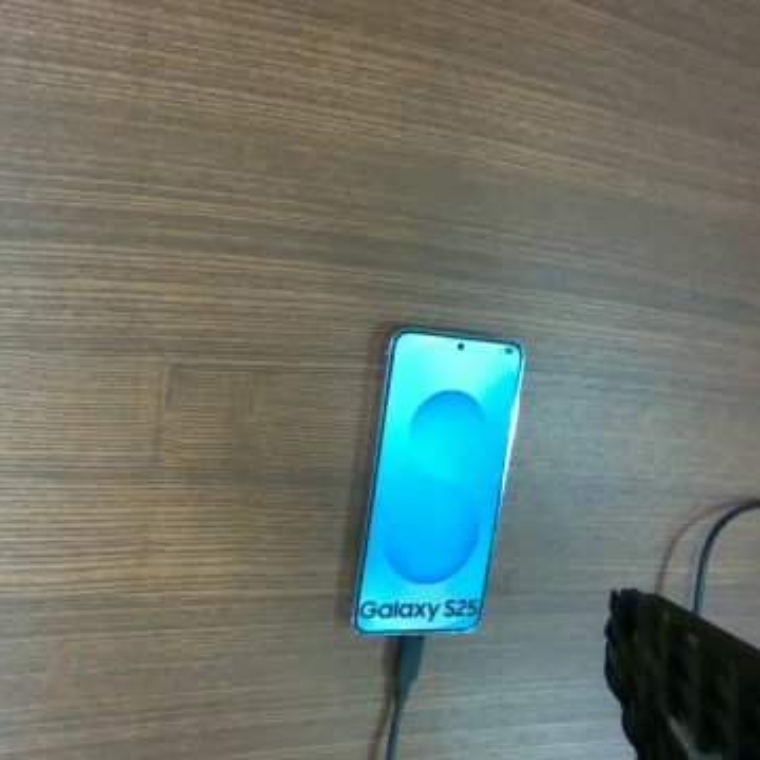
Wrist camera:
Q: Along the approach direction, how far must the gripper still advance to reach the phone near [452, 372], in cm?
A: Ignoring sideways offset, the phone is ahead of the fingertips along the tool axis by 21.7 centimeters.
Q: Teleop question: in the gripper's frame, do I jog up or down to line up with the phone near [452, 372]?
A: In the end effector's frame, pointing straight at the phone near [452, 372] requires the gripper to move down.
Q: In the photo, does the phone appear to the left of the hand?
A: no
